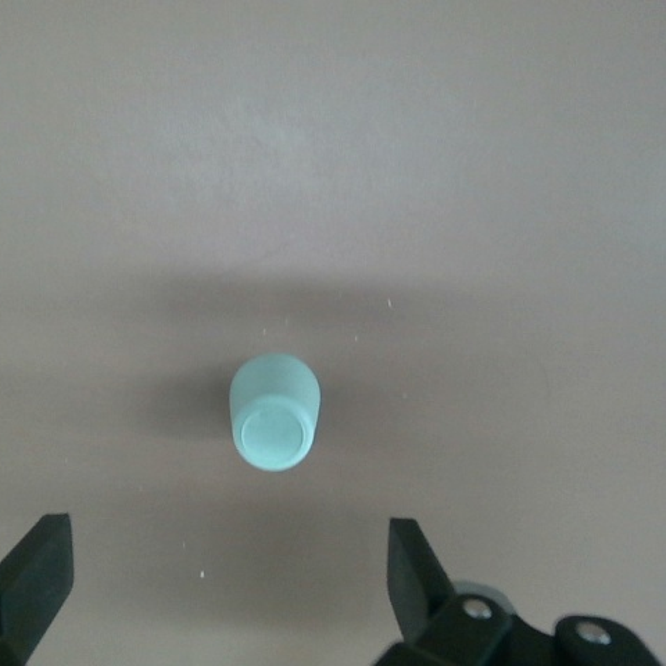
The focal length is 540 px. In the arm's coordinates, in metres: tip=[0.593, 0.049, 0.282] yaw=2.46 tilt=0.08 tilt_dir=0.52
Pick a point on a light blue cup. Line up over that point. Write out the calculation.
Light blue cup: at (275, 389)
Spot straight below the gripper: (264, 342)
Gap right in the picture ~ 0.009 m
Gap up in the picture ~ -0.021 m
Picture right, in the arm's axes = (cos(yaw), sin(yaw)) = (cos(2.46), sin(2.46)) = (-0.777, 0.630)
Picture up, in the arm's axes = (-sin(yaw), cos(yaw)) = (-0.630, -0.777)
Move = gap right * picture right + gap up * picture up = 0.009 * (-0.777, 0.630) + (-0.021) * (-0.630, -0.777) = (0.006, 0.022) m
Target = tip + move = (0.593, 0.049) + (0.006, 0.022) = (0.599, 0.071) m
Length of the move = sqrt(0.006**2 + 0.022**2) = 0.023 m
Lined up before moving (within 0.02 m)? 0.023 >= 0.02, so no
